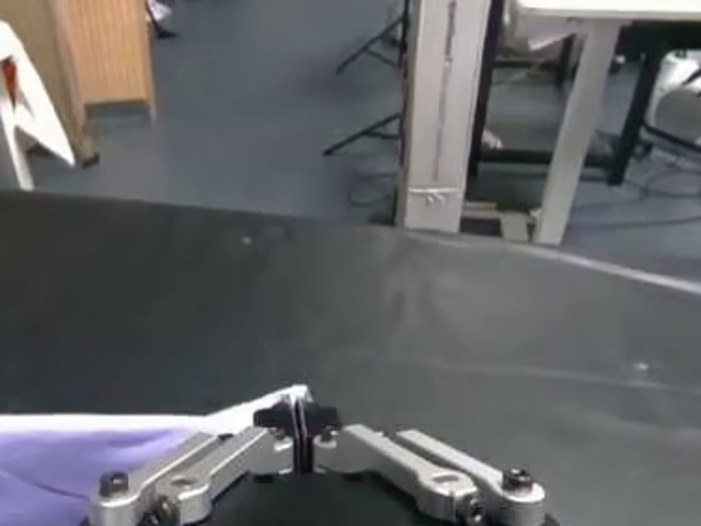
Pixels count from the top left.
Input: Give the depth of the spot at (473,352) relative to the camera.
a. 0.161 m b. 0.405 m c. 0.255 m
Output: b.
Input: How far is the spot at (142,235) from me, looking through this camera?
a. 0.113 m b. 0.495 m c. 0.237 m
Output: b.
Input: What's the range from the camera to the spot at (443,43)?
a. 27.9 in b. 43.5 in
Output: b.
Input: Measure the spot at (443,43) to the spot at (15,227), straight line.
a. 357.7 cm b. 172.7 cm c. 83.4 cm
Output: c.
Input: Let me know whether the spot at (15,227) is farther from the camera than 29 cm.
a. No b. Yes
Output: b.
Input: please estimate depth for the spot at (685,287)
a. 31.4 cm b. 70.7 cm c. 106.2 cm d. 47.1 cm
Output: d.
